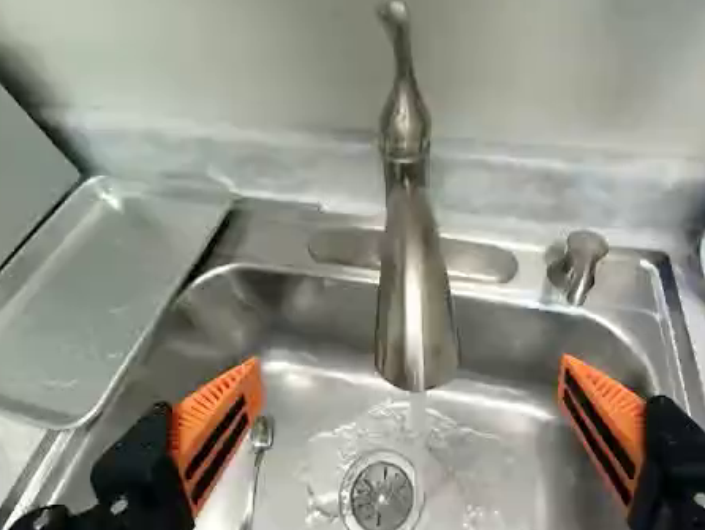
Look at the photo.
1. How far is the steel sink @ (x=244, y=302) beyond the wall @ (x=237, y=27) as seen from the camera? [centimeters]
roughly 11.9 centimeters
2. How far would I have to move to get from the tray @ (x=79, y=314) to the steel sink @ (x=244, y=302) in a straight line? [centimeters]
roughly 17.7 centimeters
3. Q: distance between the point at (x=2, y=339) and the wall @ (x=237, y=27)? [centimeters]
roughly 43.5 centimeters
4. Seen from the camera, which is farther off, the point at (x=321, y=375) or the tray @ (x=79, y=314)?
the point at (x=321, y=375)
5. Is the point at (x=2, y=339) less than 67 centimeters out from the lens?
yes
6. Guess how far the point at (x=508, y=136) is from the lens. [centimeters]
roughly 41.0 centimeters
